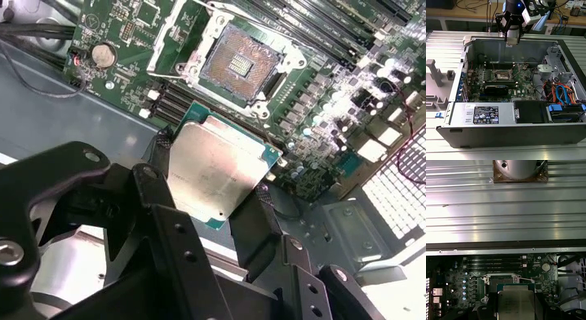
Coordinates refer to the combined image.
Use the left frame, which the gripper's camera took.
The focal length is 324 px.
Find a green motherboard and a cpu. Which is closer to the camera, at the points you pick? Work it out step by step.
Green motherboard: pixel (129, 33), depth ~ 28.2 cm
Cpu: pixel (222, 167), depth ~ 14.4 cm
Depths: 14.4 < 28.2
Answer: cpu
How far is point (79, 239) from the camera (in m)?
0.451
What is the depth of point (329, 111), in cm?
31.4
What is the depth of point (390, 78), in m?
0.294
